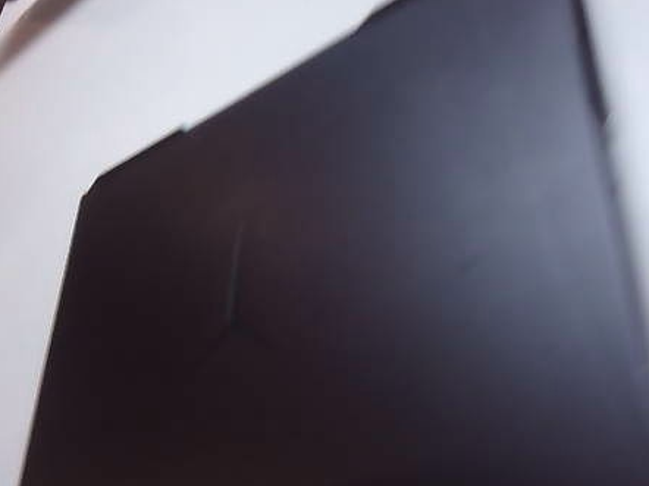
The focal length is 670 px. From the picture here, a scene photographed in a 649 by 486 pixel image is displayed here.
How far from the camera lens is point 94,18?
744mm

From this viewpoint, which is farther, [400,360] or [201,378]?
[201,378]

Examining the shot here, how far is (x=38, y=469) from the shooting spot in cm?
39.4

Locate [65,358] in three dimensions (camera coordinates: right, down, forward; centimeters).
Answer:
(-16.8, 7.5, 42.7)

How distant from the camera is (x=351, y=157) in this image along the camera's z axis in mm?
327

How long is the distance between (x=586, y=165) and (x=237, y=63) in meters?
0.31

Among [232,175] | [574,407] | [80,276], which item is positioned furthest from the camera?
[80,276]

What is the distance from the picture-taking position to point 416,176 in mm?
293

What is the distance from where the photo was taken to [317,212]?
0.33 m

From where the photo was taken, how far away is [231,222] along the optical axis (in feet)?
1.21

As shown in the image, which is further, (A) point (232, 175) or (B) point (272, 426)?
(A) point (232, 175)

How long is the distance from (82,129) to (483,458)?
1.736ft

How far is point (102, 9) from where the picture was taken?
0.74 m

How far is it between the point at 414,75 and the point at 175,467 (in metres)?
0.22

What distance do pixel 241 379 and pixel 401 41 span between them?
0.18m

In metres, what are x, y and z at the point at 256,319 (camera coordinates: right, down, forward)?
(-0.033, 0.037, 0.322)

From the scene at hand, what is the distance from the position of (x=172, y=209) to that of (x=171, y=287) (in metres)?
0.06

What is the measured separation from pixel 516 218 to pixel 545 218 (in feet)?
0.04

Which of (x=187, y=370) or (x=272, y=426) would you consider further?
(x=187, y=370)

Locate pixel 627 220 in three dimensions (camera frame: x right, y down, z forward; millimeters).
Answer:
(107, -8, 239)

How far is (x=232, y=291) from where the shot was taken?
1.127ft

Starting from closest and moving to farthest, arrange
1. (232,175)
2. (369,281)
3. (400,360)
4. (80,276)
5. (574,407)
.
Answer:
(574,407) → (400,360) → (369,281) → (232,175) → (80,276)

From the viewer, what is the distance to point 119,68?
63.5 centimetres
